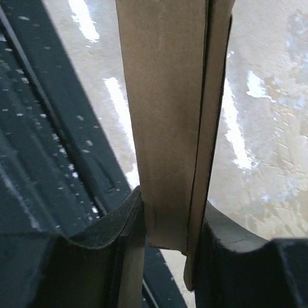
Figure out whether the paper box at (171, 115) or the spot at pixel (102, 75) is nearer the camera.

Comparing the spot at pixel (102, 75) and the paper box at (171, 115), the smaller distance from the camera belongs to the paper box at (171, 115).

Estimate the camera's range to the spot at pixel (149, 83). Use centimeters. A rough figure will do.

Relative to the camera, the spot at pixel (149, 83) sits at a depth of 8cm.

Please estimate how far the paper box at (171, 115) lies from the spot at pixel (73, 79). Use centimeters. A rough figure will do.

The real-world distance between the paper box at (171, 115) and the spot at pixel (73, 79) is approximately 17cm.

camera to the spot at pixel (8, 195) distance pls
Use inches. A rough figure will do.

Relative to the camera, the spot at pixel (8, 195) sits at a depth of 10in.

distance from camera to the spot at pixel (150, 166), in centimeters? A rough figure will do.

The spot at pixel (150, 166) is at a depth of 10cm.

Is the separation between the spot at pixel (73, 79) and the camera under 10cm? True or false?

false

